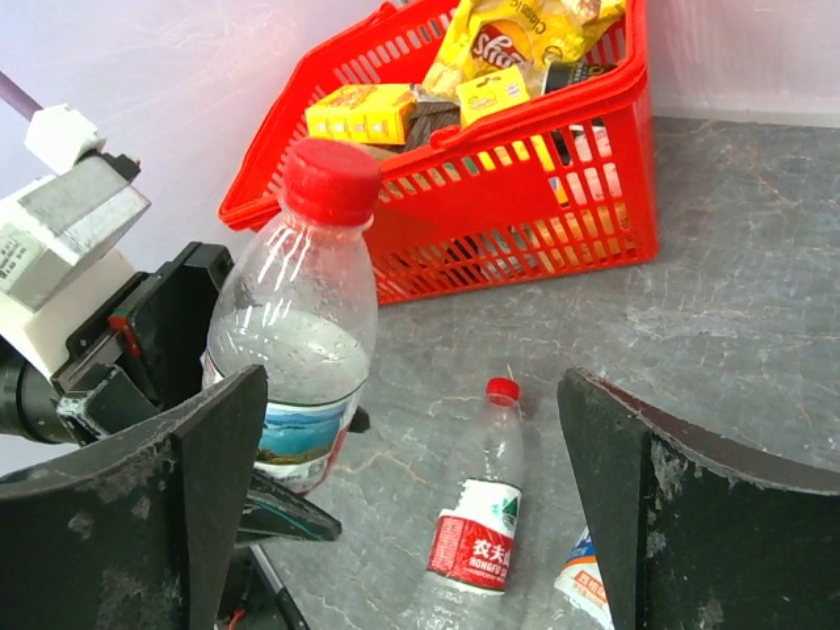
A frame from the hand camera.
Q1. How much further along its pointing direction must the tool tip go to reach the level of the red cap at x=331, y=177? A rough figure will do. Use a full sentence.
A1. To be level with the red cap at x=331, y=177, the gripper must still advance 2 inches.

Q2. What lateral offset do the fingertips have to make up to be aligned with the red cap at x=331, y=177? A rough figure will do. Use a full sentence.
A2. Measured sideways from the fingers, the position of the red cap at x=331, y=177 is 1 inch to the left.

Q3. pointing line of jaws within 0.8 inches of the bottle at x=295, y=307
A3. No

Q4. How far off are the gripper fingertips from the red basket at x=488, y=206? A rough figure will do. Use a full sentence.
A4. The separation between the fingertips and the red basket measures 14 inches.

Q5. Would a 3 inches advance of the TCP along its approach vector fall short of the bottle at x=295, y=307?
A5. No

